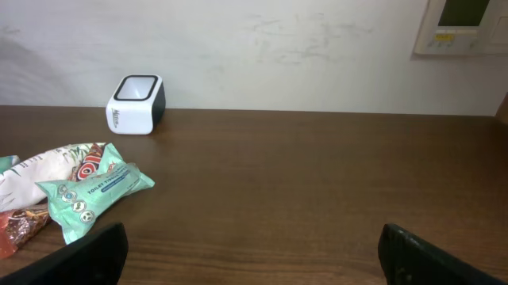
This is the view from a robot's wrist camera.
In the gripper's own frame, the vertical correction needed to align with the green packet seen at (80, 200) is 11.1 centimetres down.
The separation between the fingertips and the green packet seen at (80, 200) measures 27.8 centimetres.
